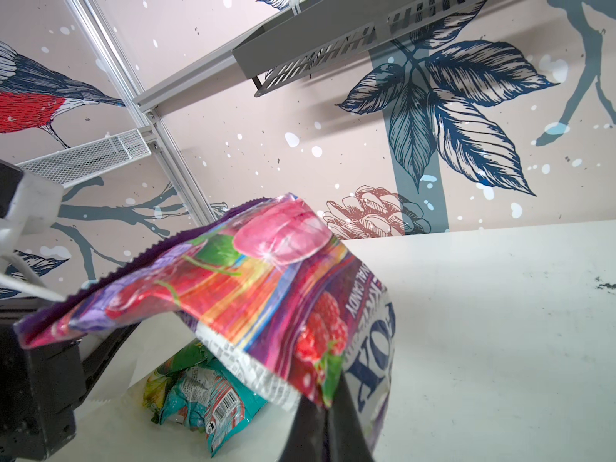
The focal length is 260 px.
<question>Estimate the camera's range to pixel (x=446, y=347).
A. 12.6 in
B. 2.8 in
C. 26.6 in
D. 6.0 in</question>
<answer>A</answer>
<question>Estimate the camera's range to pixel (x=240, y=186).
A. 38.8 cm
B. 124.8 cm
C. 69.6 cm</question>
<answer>C</answer>
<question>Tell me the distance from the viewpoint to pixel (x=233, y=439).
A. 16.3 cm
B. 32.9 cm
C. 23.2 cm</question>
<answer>B</answer>
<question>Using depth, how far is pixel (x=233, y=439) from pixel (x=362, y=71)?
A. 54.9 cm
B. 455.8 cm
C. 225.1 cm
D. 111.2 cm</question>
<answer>A</answer>
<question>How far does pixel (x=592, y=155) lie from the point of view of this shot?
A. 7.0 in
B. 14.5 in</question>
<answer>B</answer>
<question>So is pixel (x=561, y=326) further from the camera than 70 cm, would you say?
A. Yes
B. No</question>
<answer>B</answer>
